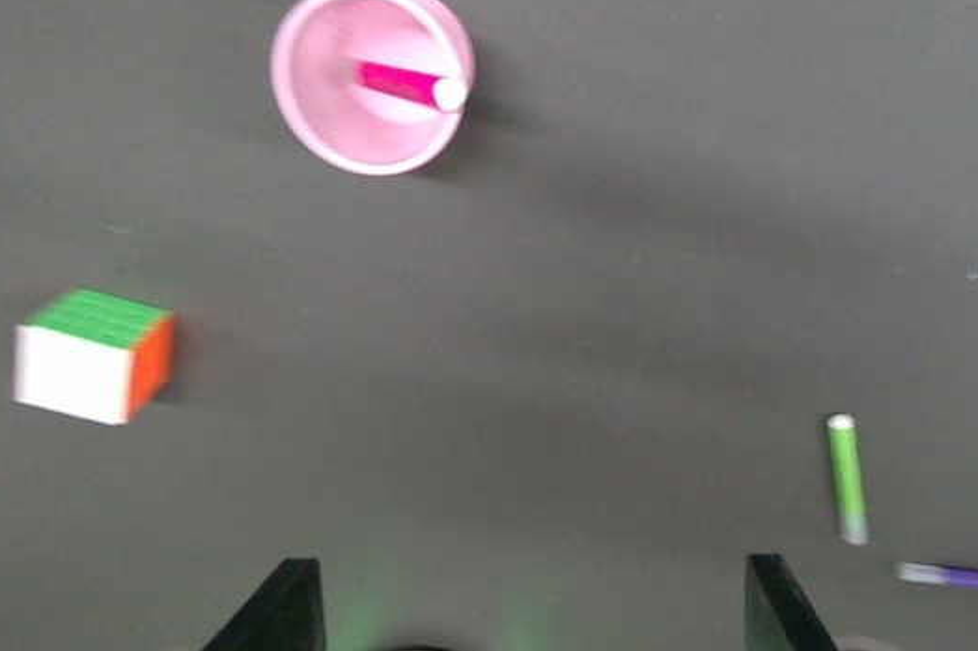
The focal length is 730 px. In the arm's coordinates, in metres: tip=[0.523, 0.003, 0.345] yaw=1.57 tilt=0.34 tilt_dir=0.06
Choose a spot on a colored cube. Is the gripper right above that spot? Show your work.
Colored cube: pixel (94, 351)
Going straight down, the gripper lands at: (553, 204)
Offset right in the picture ≈ -0.293 m
Offset up in the picture ≈ -0.071 m
Picture right, in the arm's axes = (cos(yaw), sin(yaw)) = (cos(1.57), sin(1.57)) = (0.001, 1.000)
Picture up, in the arm's axes = (-sin(yaw), cos(yaw)) = (-1.000, 0.001)
Move = offset right * picture right + offset up * picture up = -0.293 * (0.001, 1.000) + (-0.071) * (-1.000, 0.001) = (0.071, -0.293) m
New position = tip + move = (0.523, 0.003) + (0.071, -0.293) = (0.594, -0.290) m
Distance to move = sqrt(0.071^2 + (-0.293)^2) = 0.301 m
Lined up (within 0.02 m)? 0.301 >= 0.02, so no
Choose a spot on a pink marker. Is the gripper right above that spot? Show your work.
Pink marker: pixel (433, 90)
Going straight down, the gripper lands at: (553, 204)
Offset right in the picture ≈ -0.054 m
Offset up in the picture ≈ 0.086 m
Picture right, in the arm's axes = (cos(yaw), sin(yaw)) = (cos(1.57), sin(1.57)) = (0.001, 1.000)
Picture up, in the arm's axes = (-sin(yaw), cos(yaw)) = (-1.000, 0.001)
Move = offset right * picture right + offset up * picture up = -0.054 * (0.001, 1.000) + 0.086 * (-1.000, 0.001) = (-0.086, -0.054) m
New position = tip + move = (0.523, 0.003) + (-0.086, -0.054) = (0.437, -0.051) m
Distance to move = sqrt((-0.086)^2 + (-0.054)^2) = 0.102 m
Lined up (within 0.02 m)? 0.102 >= 0.02, so no
